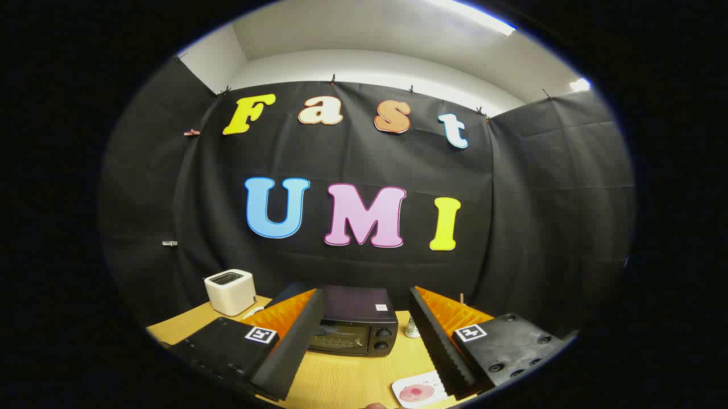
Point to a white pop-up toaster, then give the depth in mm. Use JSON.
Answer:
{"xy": [230, 291], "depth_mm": 452}

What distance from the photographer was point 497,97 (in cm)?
112.1

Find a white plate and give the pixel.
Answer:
[417, 391]

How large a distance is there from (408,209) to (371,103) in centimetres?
72.6

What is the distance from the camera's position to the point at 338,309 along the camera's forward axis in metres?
0.40

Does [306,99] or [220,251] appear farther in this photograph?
[306,99]

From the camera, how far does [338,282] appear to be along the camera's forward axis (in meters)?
0.80

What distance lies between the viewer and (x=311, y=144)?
0.84 m

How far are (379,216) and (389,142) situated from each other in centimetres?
43.6

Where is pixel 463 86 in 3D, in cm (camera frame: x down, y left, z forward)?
(-124.1, -81.5, 108.2)

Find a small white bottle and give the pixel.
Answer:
(412, 328)

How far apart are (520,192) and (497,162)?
278 mm

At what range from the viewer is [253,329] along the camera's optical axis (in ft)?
0.20

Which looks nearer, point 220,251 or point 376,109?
point 220,251

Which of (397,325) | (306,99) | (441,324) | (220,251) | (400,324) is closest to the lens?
(441,324)

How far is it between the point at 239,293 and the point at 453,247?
1011mm

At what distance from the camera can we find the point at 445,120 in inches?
38.15

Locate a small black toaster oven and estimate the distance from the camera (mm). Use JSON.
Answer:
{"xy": [355, 328], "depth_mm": 349}

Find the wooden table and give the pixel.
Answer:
(340, 381)

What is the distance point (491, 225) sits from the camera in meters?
0.95

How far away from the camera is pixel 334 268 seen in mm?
800

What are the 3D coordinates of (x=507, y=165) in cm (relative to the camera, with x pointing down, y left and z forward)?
(-33.8, -87.6, 90.7)
